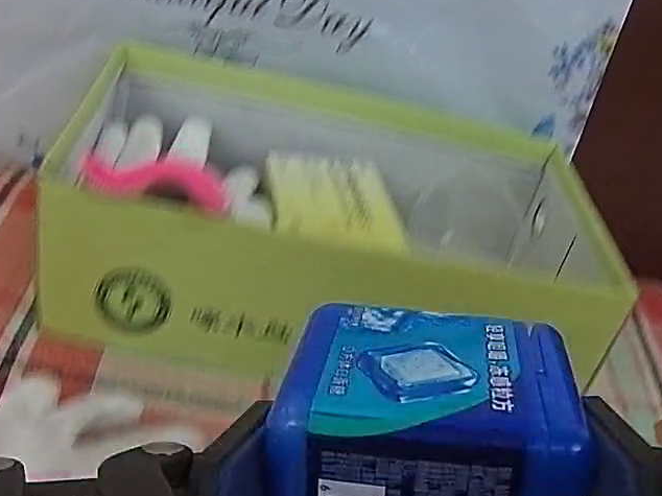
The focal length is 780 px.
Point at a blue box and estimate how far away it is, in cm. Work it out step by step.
Location: (429, 463)
Endpoints: (267, 464), (591, 471)
Size in the image = sqrt((591 - 267)**2 + (471 - 464)**2) = 324 px
True size ~ 5.1 cm
Distance = focal length * true size / size in the image = 780 * 5.1 / 324 = 12.3 cm
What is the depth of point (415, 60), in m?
0.464
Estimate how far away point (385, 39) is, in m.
0.454
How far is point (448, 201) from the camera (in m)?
0.497
